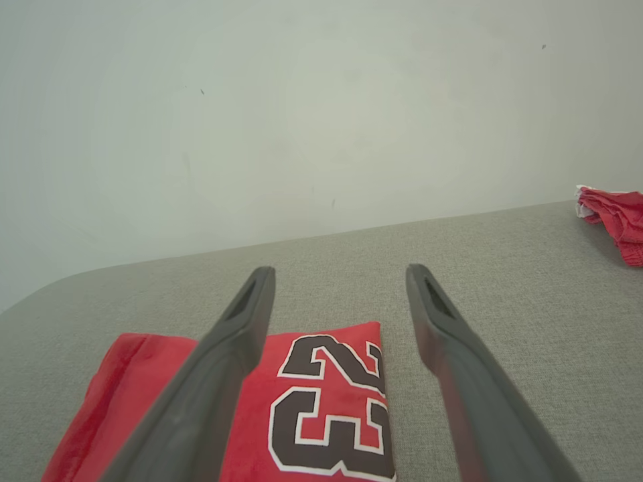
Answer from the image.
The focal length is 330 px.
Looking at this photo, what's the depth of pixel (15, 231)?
I'd say 855 millimetres.
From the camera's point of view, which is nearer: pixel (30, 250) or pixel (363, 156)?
The nearer one is pixel (363, 156).
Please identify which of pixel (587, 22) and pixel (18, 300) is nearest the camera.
It looks like pixel (587, 22) is nearer.
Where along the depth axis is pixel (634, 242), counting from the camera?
I'd estimate 257 millimetres.
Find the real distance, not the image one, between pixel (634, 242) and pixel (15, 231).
Roughly 1187 millimetres.
